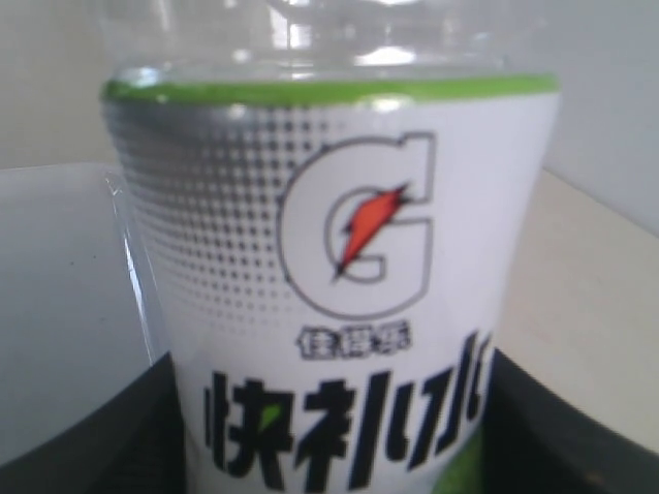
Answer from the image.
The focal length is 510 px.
Query: From where the camera sits, does the spot at column 558, row 260 lie nearer than the spot at column 126, row 296? Reply YES or NO.
Result: NO
Query: How far is it from the spot at column 558, row 260 over to the spot at column 592, row 98? No need to be exact.
Result: 13 cm
Query: Tell me the distance between the spot at column 592, row 346 and the spot at column 73, row 370. No need to be exact.
Result: 24 cm
Query: How far away does the spot at column 592, row 346 sit from the point where this was shot? No need to be exact.
Result: 26 cm
Query: Which one is farther, camera-wise: the spot at column 592, row 98 or the spot at column 73, row 370?
Result: The spot at column 592, row 98
Query: Quick check: how far is the spot at column 126, row 296 from the spot at column 25, row 23? No need to be exact.
Result: 26 cm
Query: For this image, determine the depth of the spot at column 613, row 47. No need to be exact.
Result: 34 cm
